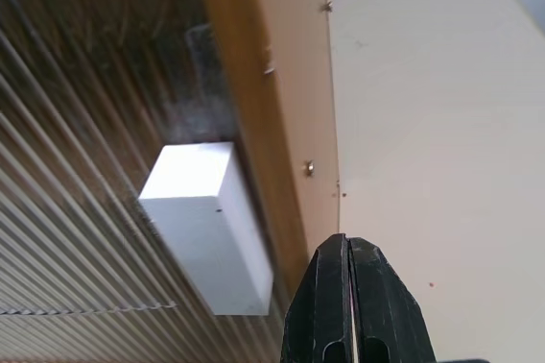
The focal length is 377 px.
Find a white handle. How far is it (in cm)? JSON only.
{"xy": [208, 226], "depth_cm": 8.0}
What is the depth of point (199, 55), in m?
0.07
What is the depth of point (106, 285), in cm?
13.0
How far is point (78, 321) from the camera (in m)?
0.15
